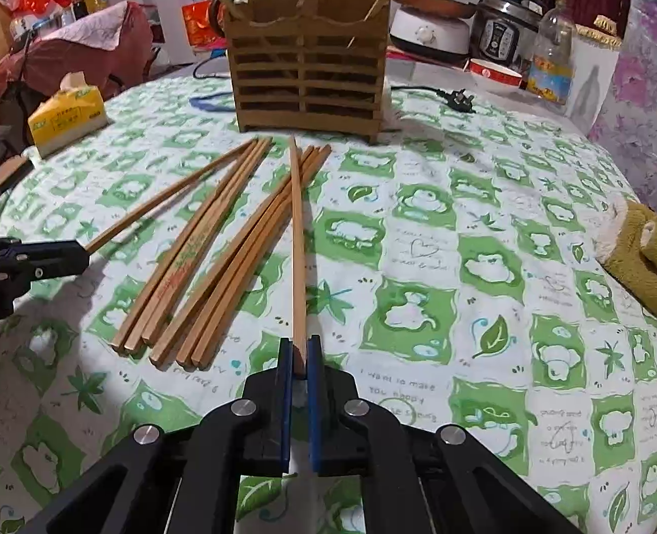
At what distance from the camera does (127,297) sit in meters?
0.146

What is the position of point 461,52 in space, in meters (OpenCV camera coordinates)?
(0.372, -0.569, 0.629)

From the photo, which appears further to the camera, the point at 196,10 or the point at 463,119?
the point at 196,10

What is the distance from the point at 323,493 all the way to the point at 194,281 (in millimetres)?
123

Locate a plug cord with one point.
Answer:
[457, 96]

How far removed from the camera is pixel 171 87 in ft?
1.476

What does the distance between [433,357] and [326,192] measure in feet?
0.437

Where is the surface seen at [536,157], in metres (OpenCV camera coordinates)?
(0.247, -0.126, 0.289)

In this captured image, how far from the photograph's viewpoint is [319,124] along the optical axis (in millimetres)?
273

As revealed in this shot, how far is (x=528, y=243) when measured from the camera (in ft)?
0.613

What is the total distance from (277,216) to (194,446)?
0.495 feet

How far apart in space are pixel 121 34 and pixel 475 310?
2055 millimetres

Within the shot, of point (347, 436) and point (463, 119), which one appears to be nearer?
point (347, 436)

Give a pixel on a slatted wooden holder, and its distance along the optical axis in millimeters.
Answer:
[308, 81], 242 millimeters

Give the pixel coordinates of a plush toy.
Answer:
(654, 258)

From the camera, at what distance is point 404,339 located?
13.8 centimetres

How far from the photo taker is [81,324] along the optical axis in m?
0.130

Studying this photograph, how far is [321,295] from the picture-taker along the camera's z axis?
0.155 m

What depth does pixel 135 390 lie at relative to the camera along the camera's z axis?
0.112 meters

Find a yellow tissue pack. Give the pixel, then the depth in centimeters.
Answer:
(65, 113), 26.8 centimeters
